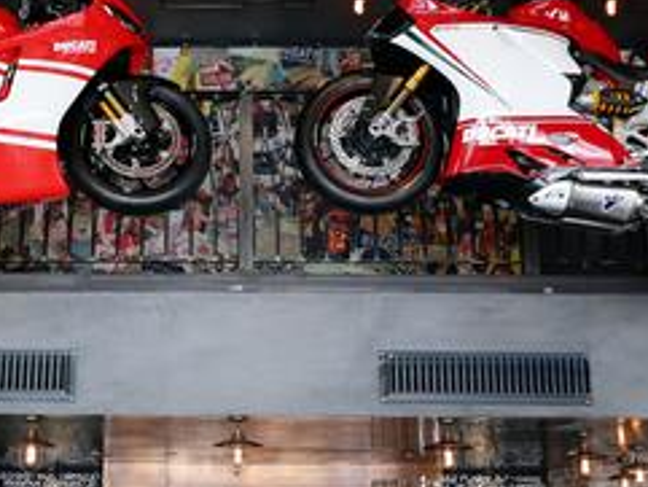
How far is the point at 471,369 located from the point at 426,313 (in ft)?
1.22

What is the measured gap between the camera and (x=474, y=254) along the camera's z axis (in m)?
7.45

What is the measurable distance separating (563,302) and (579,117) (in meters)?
1.39

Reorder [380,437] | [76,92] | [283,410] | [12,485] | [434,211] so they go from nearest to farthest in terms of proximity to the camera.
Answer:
[76,92] < [283,410] < [434,211] < [380,437] < [12,485]

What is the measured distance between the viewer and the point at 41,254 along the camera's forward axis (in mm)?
6693

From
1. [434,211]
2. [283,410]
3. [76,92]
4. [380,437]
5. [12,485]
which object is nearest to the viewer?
[76,92]

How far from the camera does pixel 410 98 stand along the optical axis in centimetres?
480

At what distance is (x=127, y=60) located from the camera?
176 inches

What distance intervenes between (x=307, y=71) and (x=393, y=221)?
7.15 feet

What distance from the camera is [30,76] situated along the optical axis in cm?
424

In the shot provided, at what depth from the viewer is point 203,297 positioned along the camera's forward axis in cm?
542

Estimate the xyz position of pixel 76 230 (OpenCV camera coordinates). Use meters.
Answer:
(-1.70, -0.09, 6.99)

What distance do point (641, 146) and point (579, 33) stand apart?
56cm

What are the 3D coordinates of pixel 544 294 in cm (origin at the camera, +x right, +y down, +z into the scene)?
(115, 27, 563)

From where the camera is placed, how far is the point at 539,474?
11.0m

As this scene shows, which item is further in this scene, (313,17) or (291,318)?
(313,17)

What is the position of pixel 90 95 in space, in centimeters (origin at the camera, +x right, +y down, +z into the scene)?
(-102, -64, 443)

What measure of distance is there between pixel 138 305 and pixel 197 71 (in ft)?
12.0

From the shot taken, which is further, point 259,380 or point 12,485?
point 12,485

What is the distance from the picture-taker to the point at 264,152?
306 inches

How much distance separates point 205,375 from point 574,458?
18.3ft

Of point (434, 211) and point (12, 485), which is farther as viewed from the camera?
point (12, 485)

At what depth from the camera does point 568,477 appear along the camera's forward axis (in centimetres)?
1081
